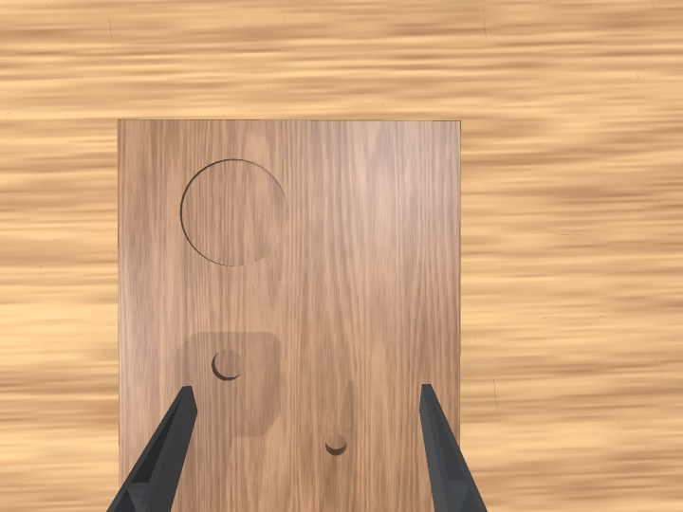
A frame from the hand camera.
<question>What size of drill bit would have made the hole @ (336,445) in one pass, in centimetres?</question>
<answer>roughly 1.0 cm</answer>
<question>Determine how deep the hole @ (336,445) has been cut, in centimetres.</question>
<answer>roughly 0.8 cm</answer>
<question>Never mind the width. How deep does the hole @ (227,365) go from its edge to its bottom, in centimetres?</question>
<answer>roughly 0.6 cm</answer>
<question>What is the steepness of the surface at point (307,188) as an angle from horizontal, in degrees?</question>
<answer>roughly 0°</answer>
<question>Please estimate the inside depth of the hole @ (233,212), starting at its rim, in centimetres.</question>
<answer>roughly 0.3 cm</answer>
